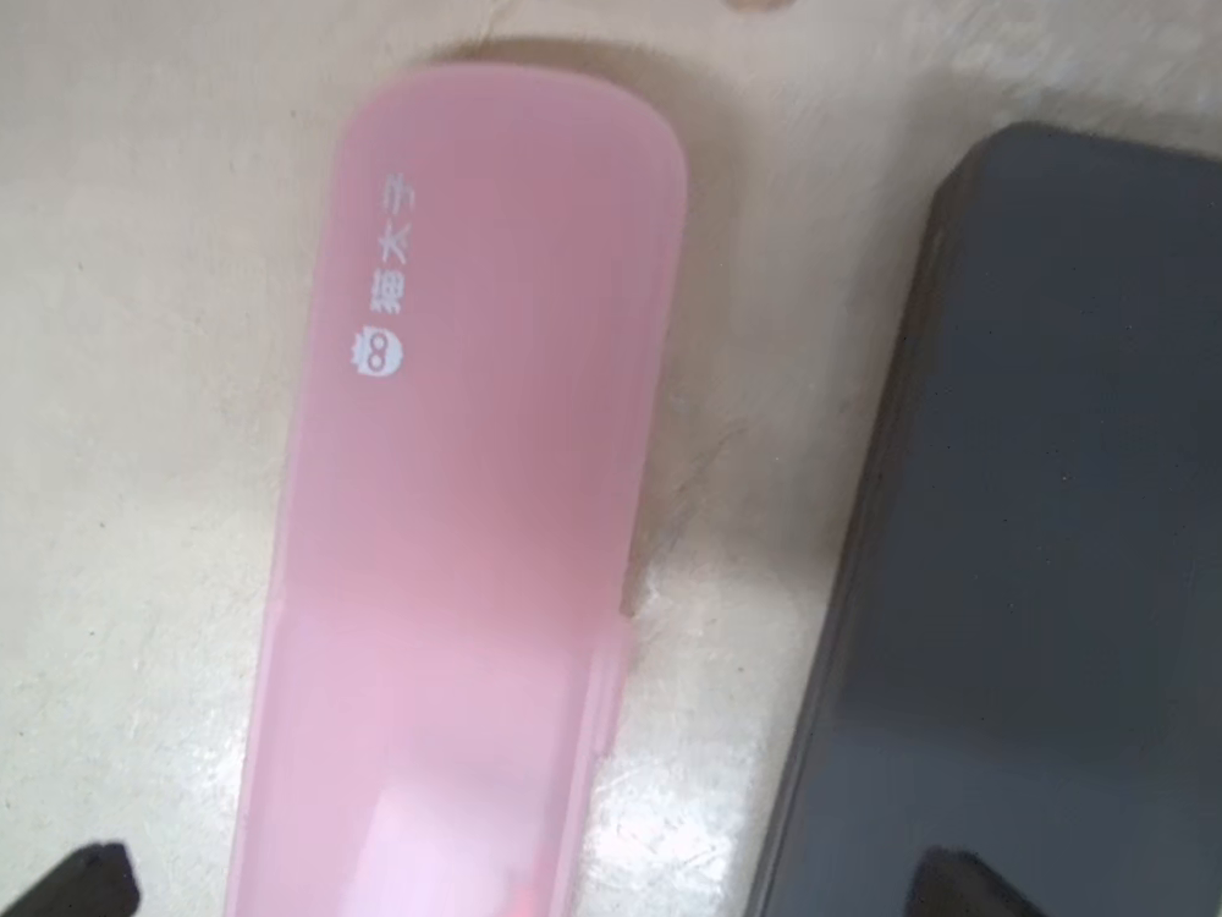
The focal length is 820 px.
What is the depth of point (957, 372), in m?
0.14
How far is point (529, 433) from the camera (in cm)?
17.8
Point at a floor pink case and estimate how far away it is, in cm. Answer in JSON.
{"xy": [447, 633], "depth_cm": 17.7}
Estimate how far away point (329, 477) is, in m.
0.18
